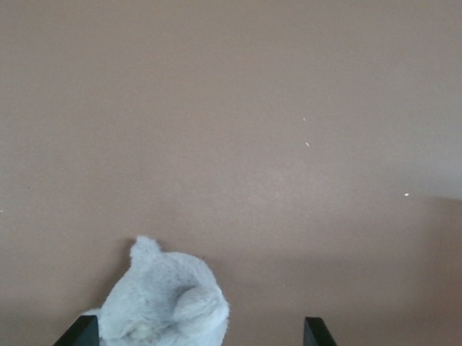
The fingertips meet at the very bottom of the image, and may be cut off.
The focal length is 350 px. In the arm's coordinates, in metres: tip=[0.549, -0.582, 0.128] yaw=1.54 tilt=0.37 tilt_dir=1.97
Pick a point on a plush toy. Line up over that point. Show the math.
Plush toy: at (163, 317)
Where the gripper would land: (174, 308)
Offset right in the picture ≈ -0.007 m
Offset up in the picture ≈ -0.006 m
Picture right, in the arm's axes = (cos(yaw), sin(yaw)) = (cos(1.54), sin(1.54)) = (0.031, 1.000)
Picture up, in the arm's axes = (-sin(yaw), cos(yaw)) = (-1.000, 0.031)
Move = offset right × picture right + offset up × picture up = -0.007 × (0.031, 1.000) + (-0.006) × (-1.000, 0.031) = (0.006, -0.007) m
Target = tip + move = (0.549, -0.582) + (0.006, -0.007) = (0.555, -0.589) m
Length of the move = √(0.006² + (-0.007)²) = 0.009 m
Lined up before moving (within 0.02 m)? 0.009 < 0.02, so yes
